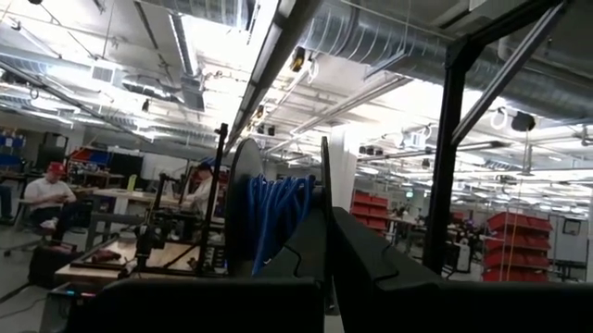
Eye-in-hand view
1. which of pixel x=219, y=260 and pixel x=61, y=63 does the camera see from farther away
Pixel x=61, y=63, I'd say.
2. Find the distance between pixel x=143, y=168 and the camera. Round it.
About 5.5 m.
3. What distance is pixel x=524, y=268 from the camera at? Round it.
Approximately 5.0 m.
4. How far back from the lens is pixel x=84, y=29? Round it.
Depth: 3.8 m.
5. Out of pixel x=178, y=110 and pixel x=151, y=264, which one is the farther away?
It would be pixel x=178, y=110.
